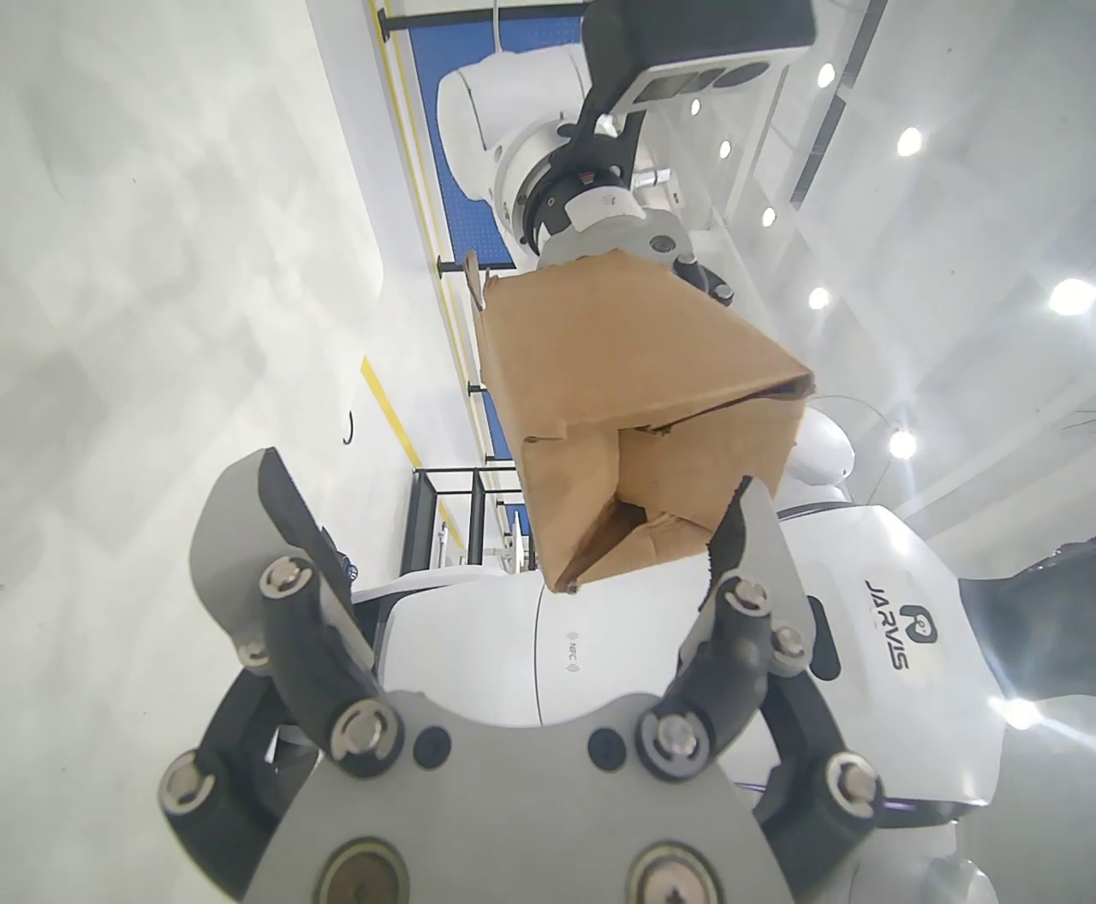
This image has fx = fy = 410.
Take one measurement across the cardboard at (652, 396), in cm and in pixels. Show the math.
True span ≈ 12.7 cm
Endpoints: (611, 254), (698, 552)
Apparent span = √((698 − 611)² + (552 − 254)²) = 310 px
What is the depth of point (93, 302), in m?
0.17
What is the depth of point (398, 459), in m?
2.34
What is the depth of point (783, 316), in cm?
502.2
